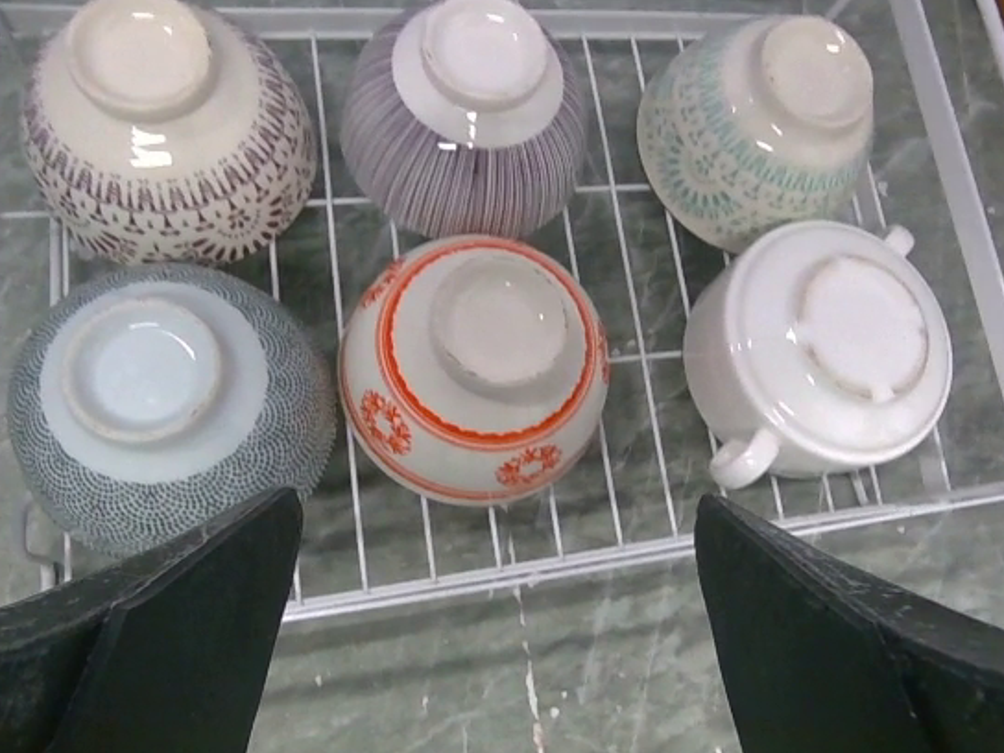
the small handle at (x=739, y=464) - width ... 0.02 m
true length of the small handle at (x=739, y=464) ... 0.03 m
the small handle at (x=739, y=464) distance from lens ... 0.29 m
